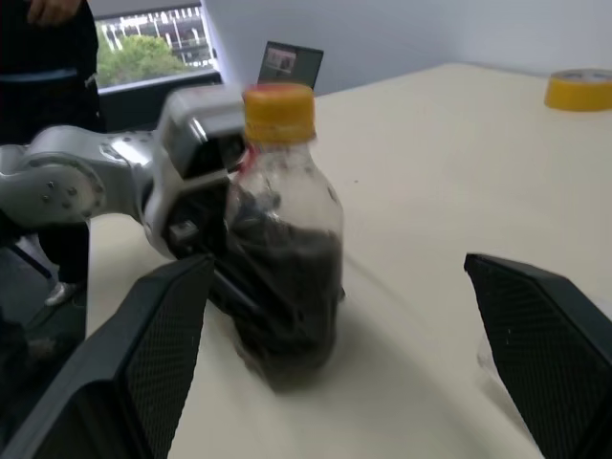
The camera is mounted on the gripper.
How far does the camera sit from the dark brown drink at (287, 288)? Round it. 18 centimetres.
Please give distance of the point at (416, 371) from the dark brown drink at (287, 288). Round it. 9 centimetres.
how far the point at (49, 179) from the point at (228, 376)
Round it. 16 centimetres.
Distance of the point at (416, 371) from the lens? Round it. 21 centimetres.
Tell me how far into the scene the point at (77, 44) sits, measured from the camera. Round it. 91 centimetres.
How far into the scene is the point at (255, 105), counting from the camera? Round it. 15 centimetres.
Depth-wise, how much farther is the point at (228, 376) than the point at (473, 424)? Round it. 4 centimetres.
